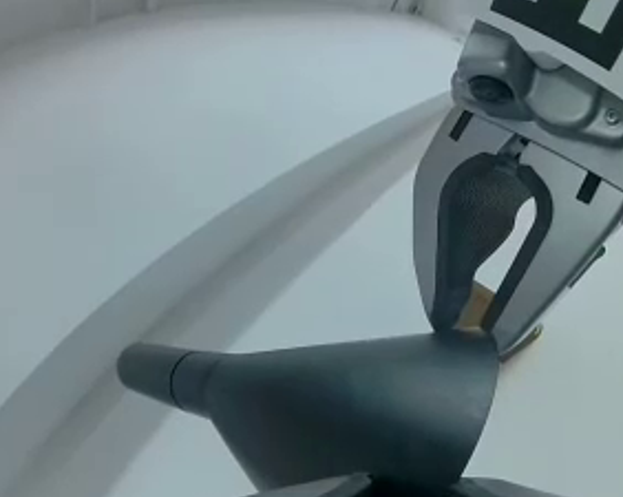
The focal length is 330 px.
Along the viewing direction, how far away is the spot at pixel (491,442)? Tell me briefly.
Maybe 0.498 metres.
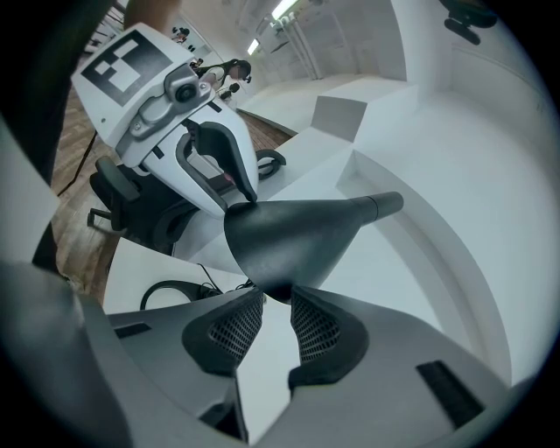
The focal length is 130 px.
Along the viewing direction, how far away is the spot at pixel (185,119)? Tell me briefly.
Maybe 0.083 metres.
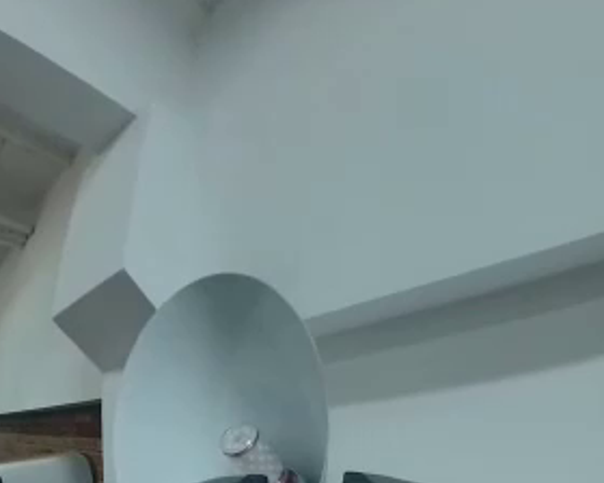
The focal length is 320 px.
Along the viewing direction, how far away is the spot at pixel (208,238)? Tell me briefly.
Maybe 0.761 metres.
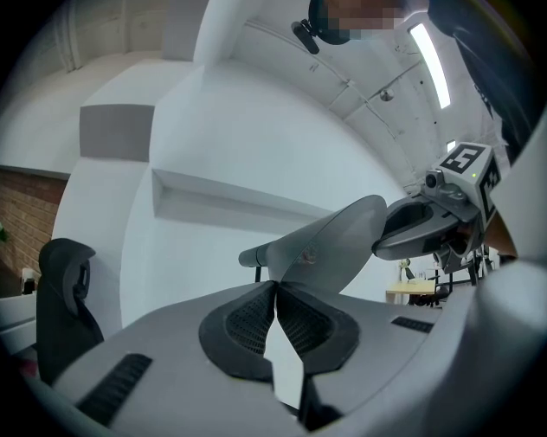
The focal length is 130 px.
Along the viewing direction, how far away is the spot at pixel (370,133)? Tell me briefly.
Maybe 1.624 metres.
